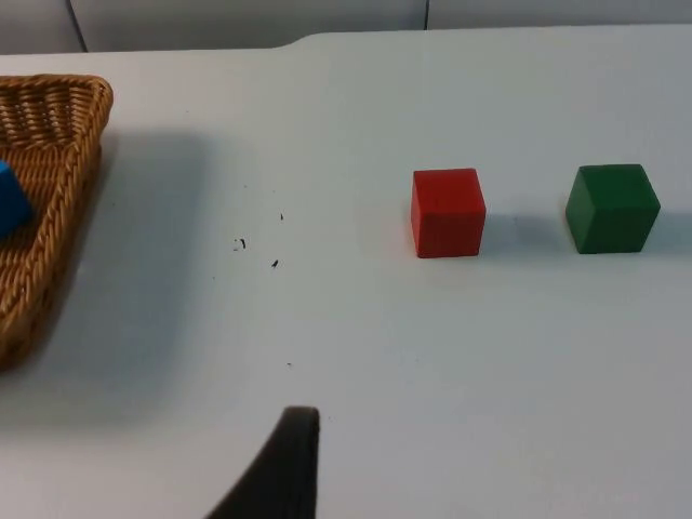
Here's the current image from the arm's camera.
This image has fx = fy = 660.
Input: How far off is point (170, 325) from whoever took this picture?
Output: Its depth is about 18.8 inches.
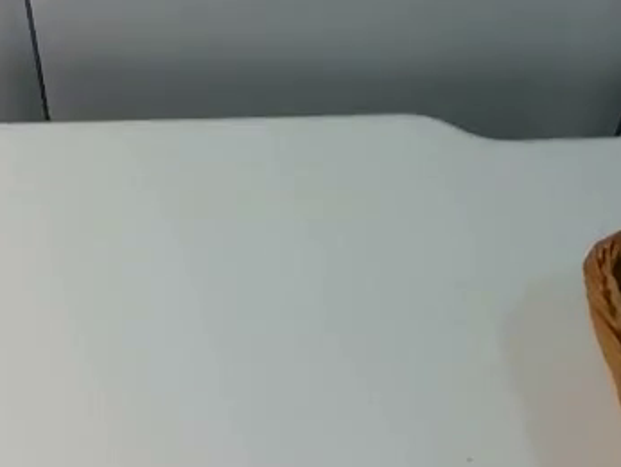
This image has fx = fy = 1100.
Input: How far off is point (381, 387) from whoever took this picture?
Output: Its depth is about 22.1 inches.
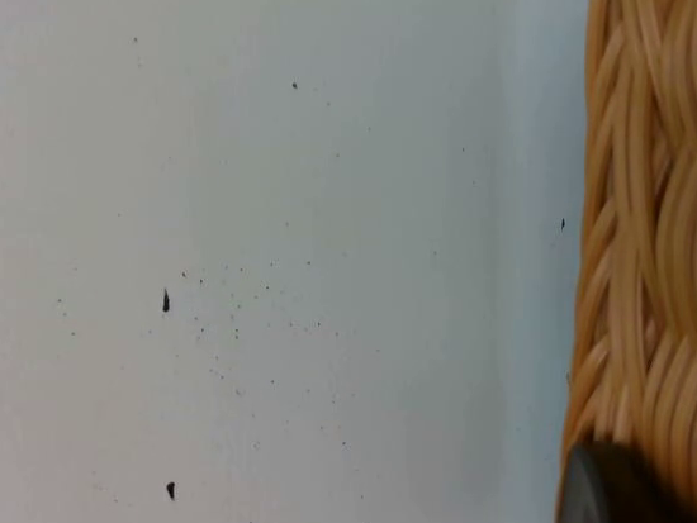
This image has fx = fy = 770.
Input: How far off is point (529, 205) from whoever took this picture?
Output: Its depth is about 11.3 inches.
